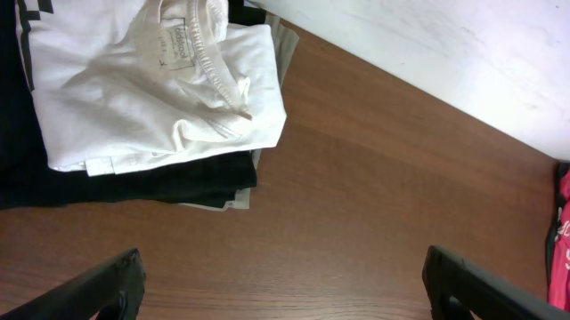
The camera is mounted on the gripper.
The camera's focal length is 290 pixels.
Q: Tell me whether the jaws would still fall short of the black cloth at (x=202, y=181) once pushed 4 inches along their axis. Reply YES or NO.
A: YES.
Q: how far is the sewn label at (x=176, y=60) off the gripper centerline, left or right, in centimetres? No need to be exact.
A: About 10 centimetres left.
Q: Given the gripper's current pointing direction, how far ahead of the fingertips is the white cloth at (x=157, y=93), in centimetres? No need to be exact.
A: About 19 centimetres along the axis.
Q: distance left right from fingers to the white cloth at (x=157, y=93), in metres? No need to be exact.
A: Around 0.11 metres left.
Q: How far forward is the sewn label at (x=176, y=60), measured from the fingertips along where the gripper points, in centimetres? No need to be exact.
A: It's 21 centimetres.
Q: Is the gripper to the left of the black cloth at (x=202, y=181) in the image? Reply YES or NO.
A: NO.
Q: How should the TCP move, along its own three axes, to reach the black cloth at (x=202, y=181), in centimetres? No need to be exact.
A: It's 9 centimetres left, 9 centimetres down and 20 centimetres forward in the gripper's frame.
